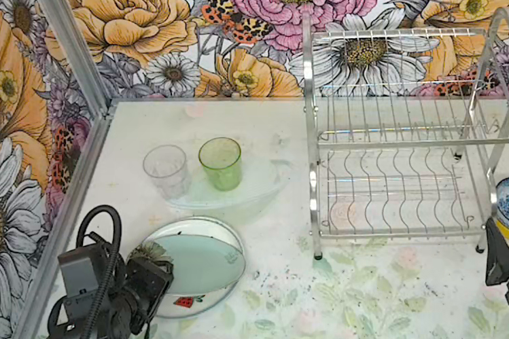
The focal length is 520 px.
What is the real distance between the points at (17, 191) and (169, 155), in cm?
27.4
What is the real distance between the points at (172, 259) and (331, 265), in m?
0.29
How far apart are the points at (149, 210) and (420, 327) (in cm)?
56.9
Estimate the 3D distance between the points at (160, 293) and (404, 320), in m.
0.41
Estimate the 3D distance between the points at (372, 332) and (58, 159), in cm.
73.8
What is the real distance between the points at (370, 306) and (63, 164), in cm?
72.0
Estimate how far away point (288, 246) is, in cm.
99.6
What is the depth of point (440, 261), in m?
0.98
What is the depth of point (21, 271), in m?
0.96
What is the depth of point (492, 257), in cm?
64.5
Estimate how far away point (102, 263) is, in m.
0.67
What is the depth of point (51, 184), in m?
1.06
